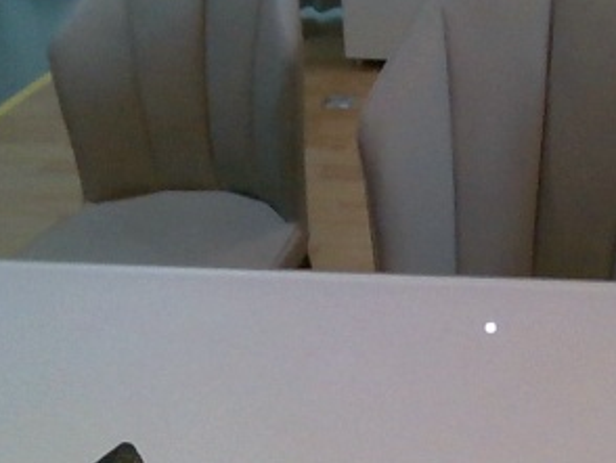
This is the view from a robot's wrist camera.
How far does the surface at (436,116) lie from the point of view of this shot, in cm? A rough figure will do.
104 centimeters
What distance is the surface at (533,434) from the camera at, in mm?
594 millimeters
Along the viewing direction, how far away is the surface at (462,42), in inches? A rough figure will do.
41 inches
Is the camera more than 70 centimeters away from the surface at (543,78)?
Yes
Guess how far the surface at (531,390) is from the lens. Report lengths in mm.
638 millimeters
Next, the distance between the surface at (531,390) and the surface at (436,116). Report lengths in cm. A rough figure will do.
49 centimeters
